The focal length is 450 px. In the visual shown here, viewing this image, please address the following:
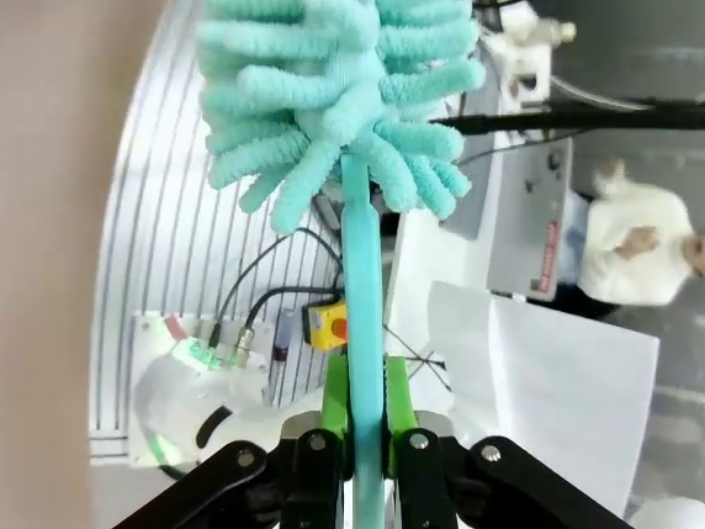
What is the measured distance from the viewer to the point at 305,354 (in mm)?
794

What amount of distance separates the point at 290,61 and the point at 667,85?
2.619m

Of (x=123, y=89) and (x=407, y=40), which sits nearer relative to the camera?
(x=407, y=40)

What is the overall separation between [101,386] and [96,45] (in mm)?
449

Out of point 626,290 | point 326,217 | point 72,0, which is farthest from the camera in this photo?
point 626,290

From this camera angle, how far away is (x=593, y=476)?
60.3 cm

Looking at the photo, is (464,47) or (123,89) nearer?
(464,47)

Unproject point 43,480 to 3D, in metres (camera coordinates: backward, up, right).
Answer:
(-0.368, -0.240, -0.339)

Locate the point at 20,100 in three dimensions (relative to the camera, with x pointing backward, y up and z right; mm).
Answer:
(-323, 157, -317)

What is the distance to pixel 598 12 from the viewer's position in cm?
214.9

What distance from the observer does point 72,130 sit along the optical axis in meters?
0.367

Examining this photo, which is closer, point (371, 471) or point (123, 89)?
point (371, 471)

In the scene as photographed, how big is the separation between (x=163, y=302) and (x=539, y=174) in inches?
30.84

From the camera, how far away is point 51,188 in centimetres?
36.1

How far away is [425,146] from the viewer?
117 mm

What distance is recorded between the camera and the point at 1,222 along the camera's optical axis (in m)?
0.329

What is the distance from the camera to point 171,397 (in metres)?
0.536

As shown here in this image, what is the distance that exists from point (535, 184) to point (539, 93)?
16.05 inches

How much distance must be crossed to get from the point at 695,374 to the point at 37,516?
8.134 feet

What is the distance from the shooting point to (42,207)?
0.358 metres

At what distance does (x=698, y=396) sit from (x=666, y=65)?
5.737 ft

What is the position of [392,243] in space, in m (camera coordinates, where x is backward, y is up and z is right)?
(-0.824, 0.039, 0.074)

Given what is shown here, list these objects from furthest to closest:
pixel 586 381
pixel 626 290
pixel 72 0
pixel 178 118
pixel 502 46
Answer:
pixel 626 290, pixel 502 46, pixel 178 118, pixel 586 381, pixel 72 0
